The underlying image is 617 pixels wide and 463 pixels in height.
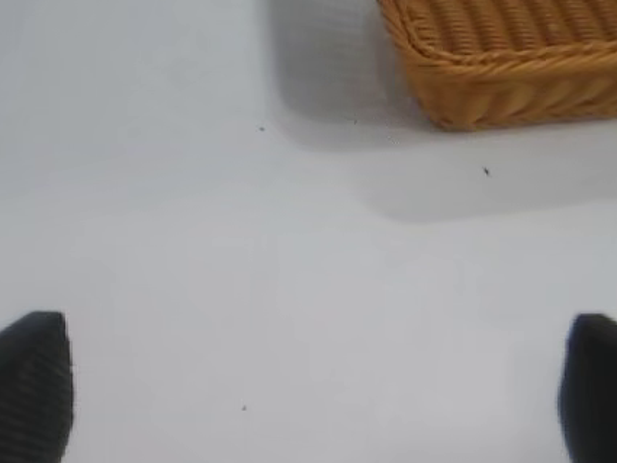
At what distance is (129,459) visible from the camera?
334 millimetres

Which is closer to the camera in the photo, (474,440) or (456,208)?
(474,440)

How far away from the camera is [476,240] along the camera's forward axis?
15.41 inches

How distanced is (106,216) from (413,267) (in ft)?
0.543

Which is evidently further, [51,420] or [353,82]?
[353,82]

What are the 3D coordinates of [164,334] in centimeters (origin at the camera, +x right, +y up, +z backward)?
(-6.9, -4.9, -36.6)

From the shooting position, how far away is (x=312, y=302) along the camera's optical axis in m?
0.373

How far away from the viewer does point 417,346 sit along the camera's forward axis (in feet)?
1.179

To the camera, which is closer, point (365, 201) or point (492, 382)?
point (492, 382)

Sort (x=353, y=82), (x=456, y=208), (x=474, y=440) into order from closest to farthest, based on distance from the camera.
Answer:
1. (x=474, y=440)
2. (x=456, y=208)
3. (x=353, y=82)

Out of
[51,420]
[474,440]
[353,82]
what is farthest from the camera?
[353,82]

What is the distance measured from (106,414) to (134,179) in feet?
0.441

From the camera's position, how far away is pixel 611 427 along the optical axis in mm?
108

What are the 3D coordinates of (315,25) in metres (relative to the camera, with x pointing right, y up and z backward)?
(0.005, 0.136, -0.490)

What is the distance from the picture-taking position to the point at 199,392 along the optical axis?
1.146 feet

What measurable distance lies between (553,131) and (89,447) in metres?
0.298

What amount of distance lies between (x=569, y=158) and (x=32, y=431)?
369mm

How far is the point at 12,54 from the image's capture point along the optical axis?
480 millimetres

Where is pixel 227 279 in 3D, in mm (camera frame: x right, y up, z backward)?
(-41, -24, -383)

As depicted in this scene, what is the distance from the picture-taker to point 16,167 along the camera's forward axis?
42.7 cm

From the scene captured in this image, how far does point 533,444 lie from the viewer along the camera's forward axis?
333 millimetres

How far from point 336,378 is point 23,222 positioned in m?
0.188

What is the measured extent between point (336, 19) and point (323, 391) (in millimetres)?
259
